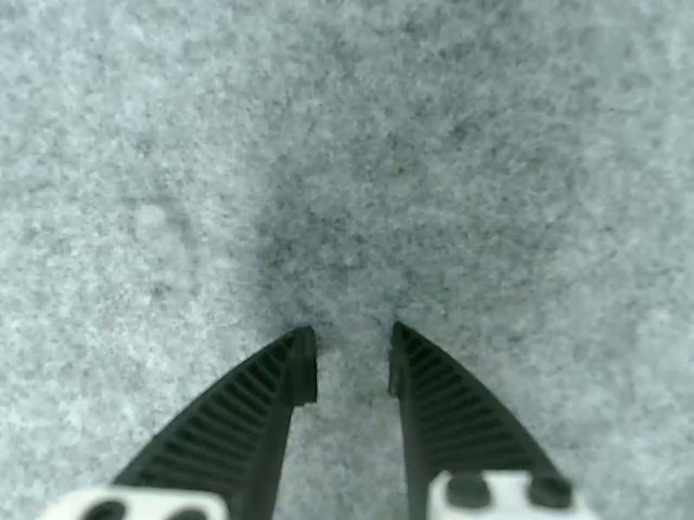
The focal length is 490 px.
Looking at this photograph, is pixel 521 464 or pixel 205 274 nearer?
pixel 521 464

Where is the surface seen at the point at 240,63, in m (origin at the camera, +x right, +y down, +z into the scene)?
(-0.022, -0.042, 0.103)

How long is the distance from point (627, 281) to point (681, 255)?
0.014 m

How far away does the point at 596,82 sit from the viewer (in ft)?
0.349

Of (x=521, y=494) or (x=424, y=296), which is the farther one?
(x=424, y=296)

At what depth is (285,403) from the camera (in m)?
0.105

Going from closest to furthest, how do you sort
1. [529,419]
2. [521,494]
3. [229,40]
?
1. [521,494]
2. [229,40]
3. [529,419]

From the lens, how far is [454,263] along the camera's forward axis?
11.7 cm

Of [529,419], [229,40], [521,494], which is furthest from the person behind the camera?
[529,419]

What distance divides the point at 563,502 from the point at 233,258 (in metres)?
0.081

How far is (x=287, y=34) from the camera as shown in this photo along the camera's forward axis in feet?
0.334

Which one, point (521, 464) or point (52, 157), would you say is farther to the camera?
point (52, 157)

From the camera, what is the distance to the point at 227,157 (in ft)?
0.356

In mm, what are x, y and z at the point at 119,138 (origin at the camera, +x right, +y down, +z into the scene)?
(-49, -27, 107)

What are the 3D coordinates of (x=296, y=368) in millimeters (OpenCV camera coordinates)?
(-11, 24, 108)

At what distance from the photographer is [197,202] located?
111 millimetres

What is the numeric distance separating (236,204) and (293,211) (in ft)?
0.042

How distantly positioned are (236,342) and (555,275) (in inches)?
3.13

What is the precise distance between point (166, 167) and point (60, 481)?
0.297ft

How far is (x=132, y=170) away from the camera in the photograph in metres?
0.109

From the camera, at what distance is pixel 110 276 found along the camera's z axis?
0.116 m

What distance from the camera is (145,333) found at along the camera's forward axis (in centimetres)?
12.0

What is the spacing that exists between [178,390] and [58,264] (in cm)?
4.1
